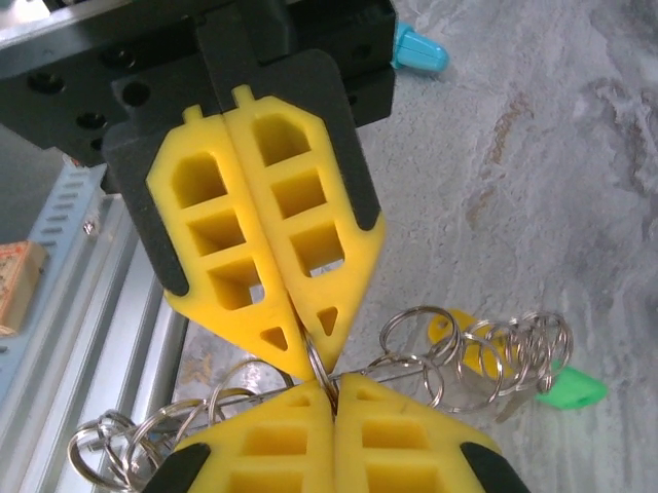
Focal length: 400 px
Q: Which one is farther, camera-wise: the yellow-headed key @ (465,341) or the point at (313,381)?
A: The yellow-headed key @ (465,341)
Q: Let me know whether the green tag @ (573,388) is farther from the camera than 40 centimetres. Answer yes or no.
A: No
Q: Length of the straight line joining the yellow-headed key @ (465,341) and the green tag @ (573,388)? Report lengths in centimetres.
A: 4.8 centimetres
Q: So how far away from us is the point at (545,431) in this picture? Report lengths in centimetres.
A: 17.5 centimetres
